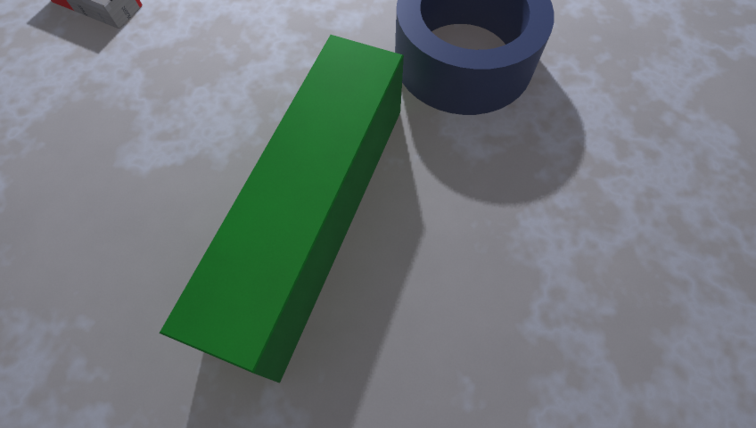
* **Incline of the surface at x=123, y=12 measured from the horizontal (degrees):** 90
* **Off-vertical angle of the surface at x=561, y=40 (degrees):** 90
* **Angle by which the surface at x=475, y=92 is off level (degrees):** 90
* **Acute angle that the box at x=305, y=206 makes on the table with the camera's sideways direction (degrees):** 69
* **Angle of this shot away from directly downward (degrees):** 25
